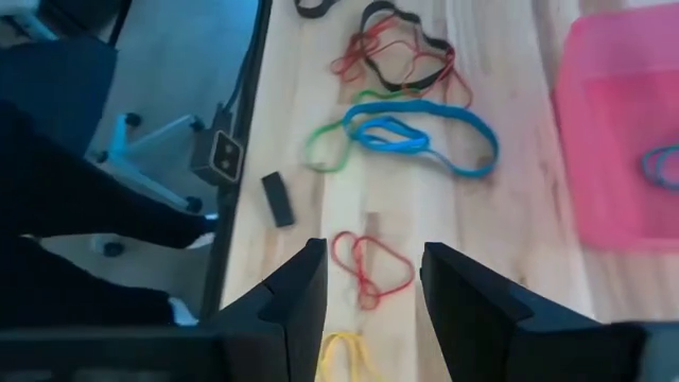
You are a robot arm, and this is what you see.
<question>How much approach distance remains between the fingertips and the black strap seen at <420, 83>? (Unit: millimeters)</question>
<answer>275 millimeters in the pointing direction.</answer>
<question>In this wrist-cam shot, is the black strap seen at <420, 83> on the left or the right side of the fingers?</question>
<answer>Hmm, right.</answer>
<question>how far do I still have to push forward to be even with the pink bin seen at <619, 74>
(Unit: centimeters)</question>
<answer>About 24.1 centimeters along the axis.</answer>
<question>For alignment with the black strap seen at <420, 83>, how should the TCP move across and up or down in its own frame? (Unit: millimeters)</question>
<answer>Shift 67 millimeters to the right and 36 millimeters up.</answer>
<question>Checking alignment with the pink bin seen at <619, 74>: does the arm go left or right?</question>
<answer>From what I can see, right.</answer>
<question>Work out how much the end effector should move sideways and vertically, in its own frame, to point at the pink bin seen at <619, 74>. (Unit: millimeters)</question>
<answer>To center the pink bin seen at <619, 74> on the tool axis, the gripper moves 244 millimeters to the right and 46 millimeters up.</answer>
